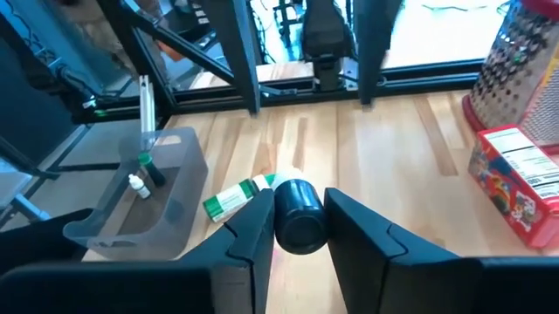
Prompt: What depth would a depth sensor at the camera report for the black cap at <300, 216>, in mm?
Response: It's 89mm away.

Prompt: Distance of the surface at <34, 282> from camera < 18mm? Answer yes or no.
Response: no

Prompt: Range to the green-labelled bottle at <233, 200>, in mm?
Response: 405mm or so.

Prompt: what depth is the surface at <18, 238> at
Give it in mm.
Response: The camera is 515mm from the surface at <18, 238>.

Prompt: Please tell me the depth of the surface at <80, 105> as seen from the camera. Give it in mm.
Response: It's about 689mm away.

